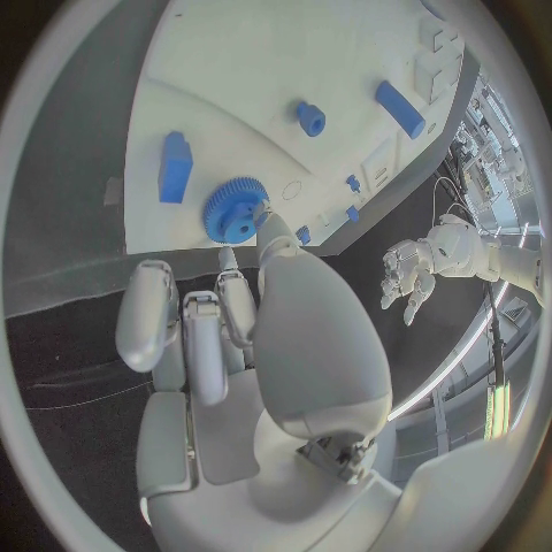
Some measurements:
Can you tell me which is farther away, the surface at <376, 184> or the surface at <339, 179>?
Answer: The surface at <376, 184>
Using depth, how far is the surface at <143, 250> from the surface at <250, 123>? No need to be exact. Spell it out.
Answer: Five inches
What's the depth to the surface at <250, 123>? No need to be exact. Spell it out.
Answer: Three inches
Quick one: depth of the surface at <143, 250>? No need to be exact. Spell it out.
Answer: Four inches
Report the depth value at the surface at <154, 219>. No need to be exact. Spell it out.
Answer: Four inches
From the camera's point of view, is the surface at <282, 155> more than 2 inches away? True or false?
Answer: True
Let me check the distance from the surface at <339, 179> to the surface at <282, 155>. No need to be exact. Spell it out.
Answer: Four inches
